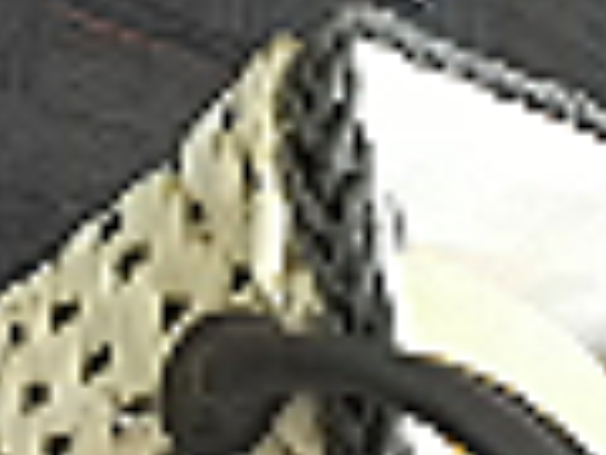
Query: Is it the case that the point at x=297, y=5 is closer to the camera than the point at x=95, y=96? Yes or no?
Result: No
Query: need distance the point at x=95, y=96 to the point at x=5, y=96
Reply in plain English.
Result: The segment joining the point at x=95, y=96 and the point at x=5, y=96 has a length of 8.8 centimetres.
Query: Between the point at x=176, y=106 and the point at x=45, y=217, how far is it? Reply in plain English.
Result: The real-world distance between the point at x=45, y=217 and the point at x=176, y=106 is approximately 19.3 centimetres.
